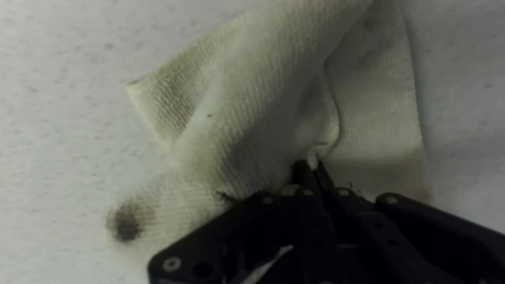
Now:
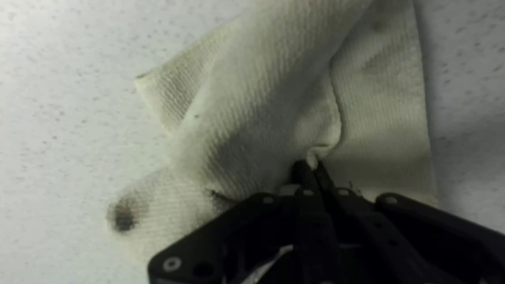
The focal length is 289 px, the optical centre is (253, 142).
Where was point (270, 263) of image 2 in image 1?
on the gripper
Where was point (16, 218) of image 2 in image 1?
out of view
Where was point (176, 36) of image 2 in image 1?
out of view
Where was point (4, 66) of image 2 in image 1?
out of view
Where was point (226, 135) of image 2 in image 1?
moved
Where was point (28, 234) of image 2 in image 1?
out of view
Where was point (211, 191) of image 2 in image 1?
moved
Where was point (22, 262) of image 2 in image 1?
out of view
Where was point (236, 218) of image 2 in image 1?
on the gripper
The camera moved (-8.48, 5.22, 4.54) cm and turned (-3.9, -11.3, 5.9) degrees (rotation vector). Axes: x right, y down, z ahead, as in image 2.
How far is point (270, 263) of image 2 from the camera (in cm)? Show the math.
Match in image 1: it moves with the camera, so can't triangulate
Depth ≈ 11.8 cm
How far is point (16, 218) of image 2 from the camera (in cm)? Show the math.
Match in image 1: out of view, so can't triangulate
Depth ≈ 23.6 cm
